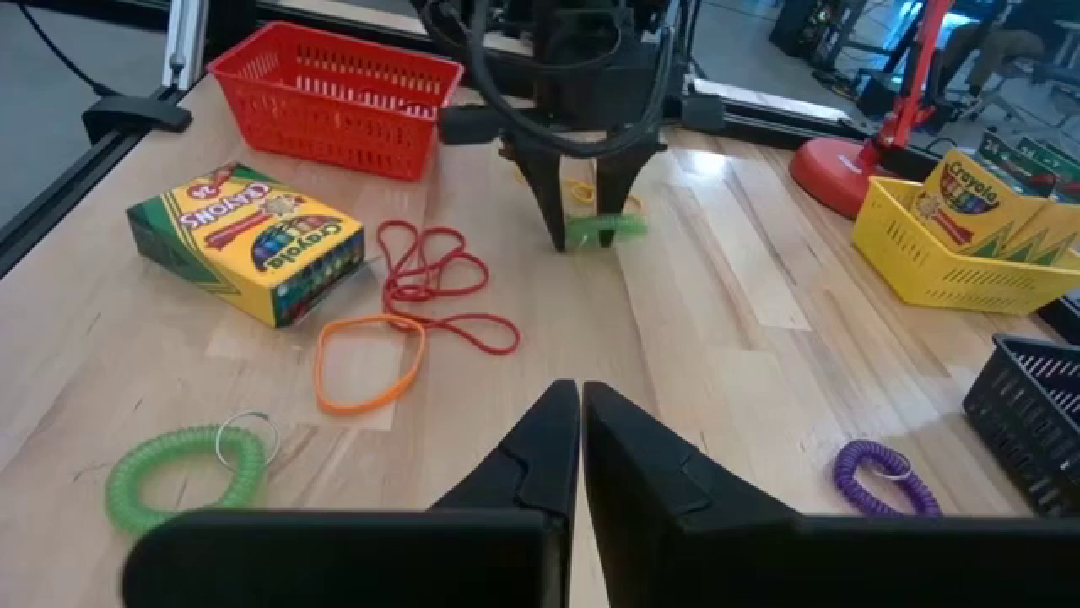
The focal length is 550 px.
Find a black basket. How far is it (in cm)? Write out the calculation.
Pixel: (1021, 402)
Edge pixels: (1021, 338), (1021, 490)
Size in the image = 490 - 338 = 152 px
Real size ~ 8.9 cm
Distance from the camera = focal length * real size / size in the image = 550 * 8.9 / 152 = 32.2 cm
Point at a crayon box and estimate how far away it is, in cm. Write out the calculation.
Pixel: (248, 238)
Edge pixels: (159, 196), (334, 283)
Size in the image = sqrt((334 - 159)**2 + (283 - 196)**2) = 195 px
Real size ~ 10.3 cm
Distance from the camera = focal length * real size / size in the image = 550 * 10.3 / 195 = 29.1 cm
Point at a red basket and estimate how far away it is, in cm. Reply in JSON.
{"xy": [346, 75], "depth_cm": 44.8}
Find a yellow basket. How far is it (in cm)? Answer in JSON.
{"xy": [947, 279], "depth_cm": 40.6}
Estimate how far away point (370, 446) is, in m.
0.243
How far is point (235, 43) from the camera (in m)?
0.502
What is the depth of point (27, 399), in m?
0.224
